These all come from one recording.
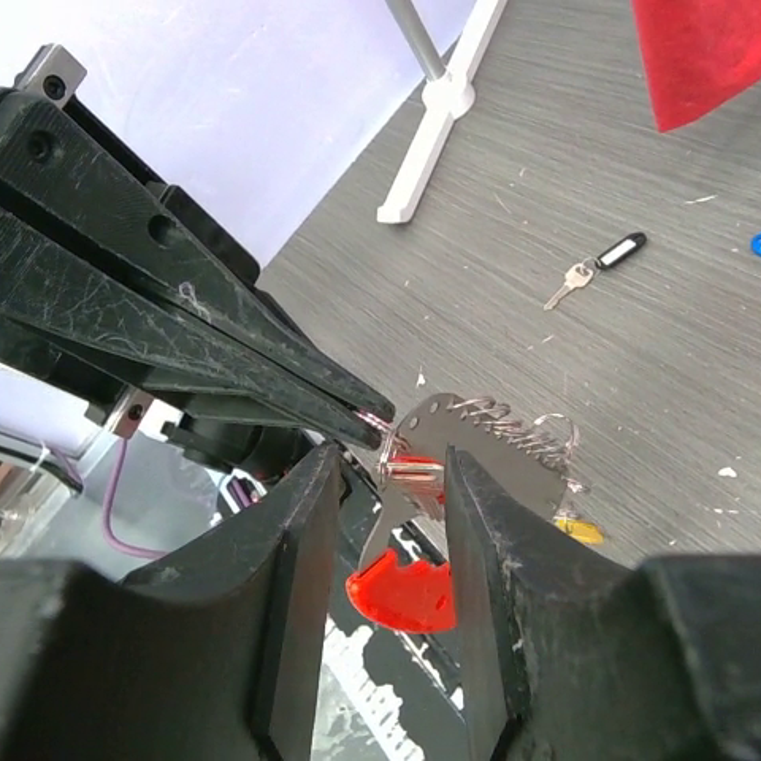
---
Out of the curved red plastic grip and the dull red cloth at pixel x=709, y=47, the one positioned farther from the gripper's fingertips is the dull red cloth.
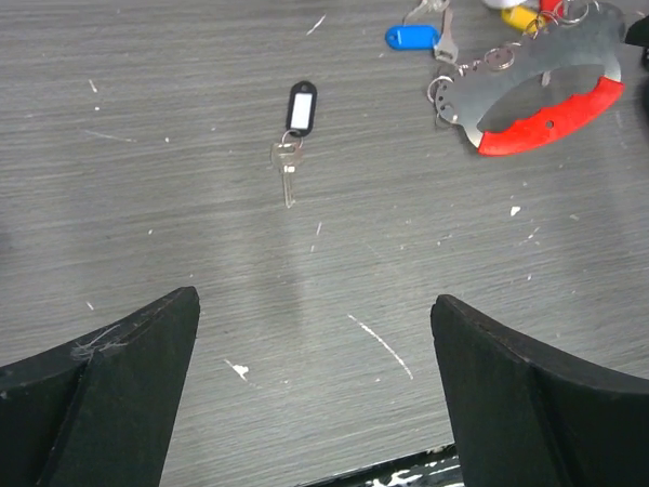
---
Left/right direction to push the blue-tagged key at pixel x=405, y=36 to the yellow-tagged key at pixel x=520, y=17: right.
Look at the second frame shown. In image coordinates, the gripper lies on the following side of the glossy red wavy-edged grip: left.
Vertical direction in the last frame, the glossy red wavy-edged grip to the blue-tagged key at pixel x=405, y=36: up.
